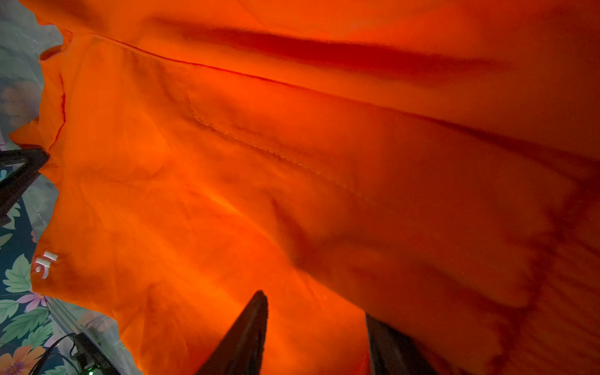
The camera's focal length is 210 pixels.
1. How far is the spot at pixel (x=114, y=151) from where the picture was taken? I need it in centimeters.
I'd say 15.3 centimeters.
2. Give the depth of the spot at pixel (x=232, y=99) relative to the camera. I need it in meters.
Somewhere near 0.102 meters.
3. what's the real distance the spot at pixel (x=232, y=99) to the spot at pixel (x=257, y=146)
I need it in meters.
Approximately 0.026 meters.
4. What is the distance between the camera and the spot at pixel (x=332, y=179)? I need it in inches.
It's roughly 3.3 inches from the lens.
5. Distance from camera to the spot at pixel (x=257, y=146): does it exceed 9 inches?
no
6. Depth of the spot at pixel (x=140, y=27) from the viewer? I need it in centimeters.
Looks like 11.9 centimeters.
